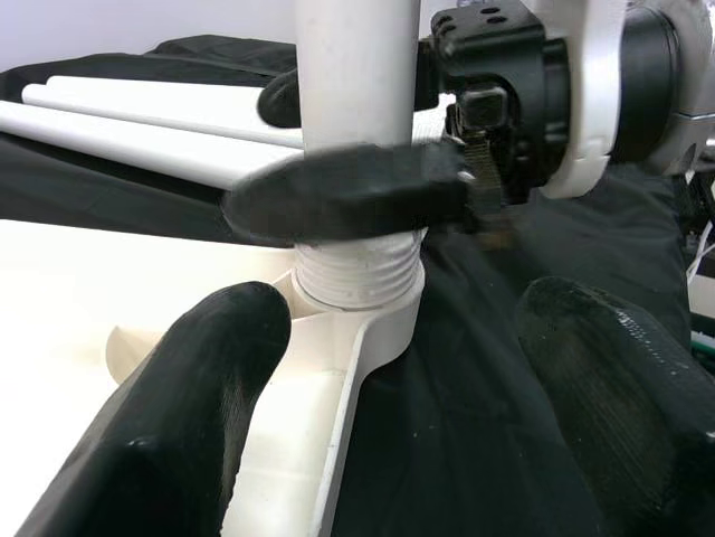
How far away from the viewer does point (164, 114) sit? Around 33.8 cm.
How far back is point (80, 128) relative to point (611, 95), as seen by the camera? Depth difference is 20.4 cm.
I'd like to know which is nearer the camera: point (283, 94) or point (117, 149). Point (283, 94) is nearer the lens.
Estimate the camera's range to point (390, 49). About 13.2 cm from the camera.
Are the camera and point (153, 46) separated by more than 100 cm? nope
Based on this photo, what's the distance between point (117, 149) and point (283, 94)? Estimated: 17.7 cm.
